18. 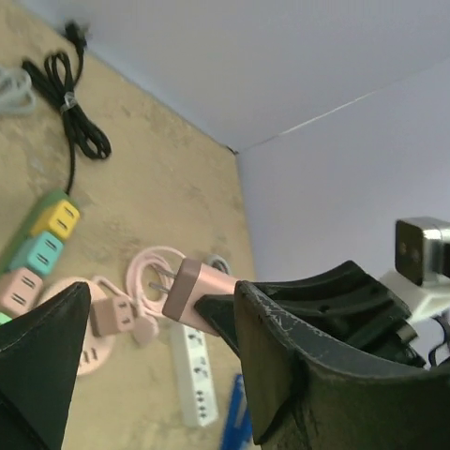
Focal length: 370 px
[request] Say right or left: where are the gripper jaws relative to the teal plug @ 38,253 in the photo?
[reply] Right.
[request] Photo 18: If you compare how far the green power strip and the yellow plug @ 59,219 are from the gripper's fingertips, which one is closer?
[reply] The yellow plug.
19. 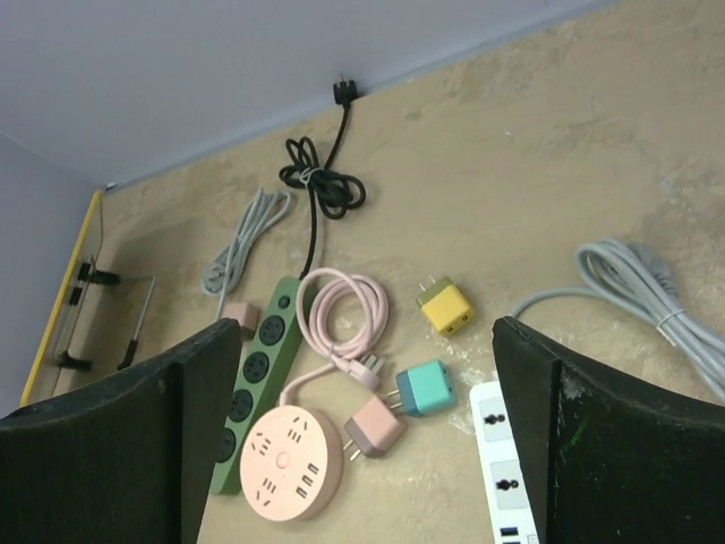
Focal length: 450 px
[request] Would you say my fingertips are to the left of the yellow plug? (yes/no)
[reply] Yes.
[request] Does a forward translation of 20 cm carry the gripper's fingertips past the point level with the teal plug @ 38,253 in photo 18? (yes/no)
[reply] Yes.
